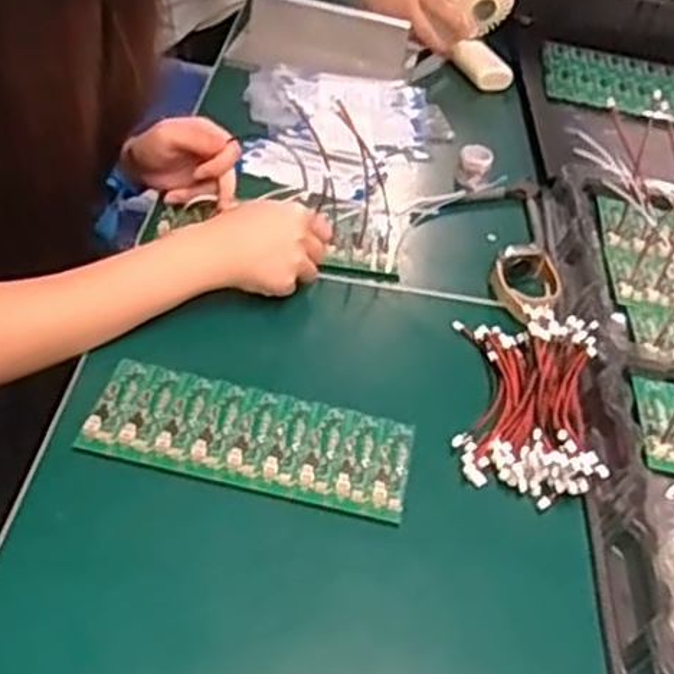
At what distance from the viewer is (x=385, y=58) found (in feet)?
3.29

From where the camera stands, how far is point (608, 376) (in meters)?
0.61

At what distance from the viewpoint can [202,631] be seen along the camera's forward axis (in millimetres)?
455

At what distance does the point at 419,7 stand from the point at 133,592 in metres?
0.79

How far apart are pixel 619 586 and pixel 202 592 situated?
227 millimetres

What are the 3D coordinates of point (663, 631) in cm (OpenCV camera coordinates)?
(16.3, 14.7, 44.9)

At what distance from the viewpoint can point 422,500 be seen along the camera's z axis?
1.776 ft

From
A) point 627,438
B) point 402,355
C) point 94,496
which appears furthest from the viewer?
point 402,355

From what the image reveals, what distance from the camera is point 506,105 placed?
1010 millimetres

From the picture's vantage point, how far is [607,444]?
1.903 feet

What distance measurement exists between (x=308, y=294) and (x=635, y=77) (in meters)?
0.59

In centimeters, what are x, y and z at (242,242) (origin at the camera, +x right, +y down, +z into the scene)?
(-6.6, -6.6, 63.6)

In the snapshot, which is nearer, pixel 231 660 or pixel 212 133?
pixel 231 660

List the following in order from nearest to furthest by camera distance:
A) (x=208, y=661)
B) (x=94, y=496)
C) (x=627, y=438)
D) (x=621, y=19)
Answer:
(x=208, y=661) < (x=94, y=496) < (x=627, y=438) < (x=621, y=19)

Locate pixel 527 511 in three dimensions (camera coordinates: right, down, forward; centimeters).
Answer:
(11.6, 10.7, 55.1)

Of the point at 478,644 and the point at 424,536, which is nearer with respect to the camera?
the point at 478,644

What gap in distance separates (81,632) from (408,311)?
0.35 meters

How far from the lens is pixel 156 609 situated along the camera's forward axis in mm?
461

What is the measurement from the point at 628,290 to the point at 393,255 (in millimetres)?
189

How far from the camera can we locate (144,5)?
682mm

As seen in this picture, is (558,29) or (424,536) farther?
(558,29)

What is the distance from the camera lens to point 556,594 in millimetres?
501

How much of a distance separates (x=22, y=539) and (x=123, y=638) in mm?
82
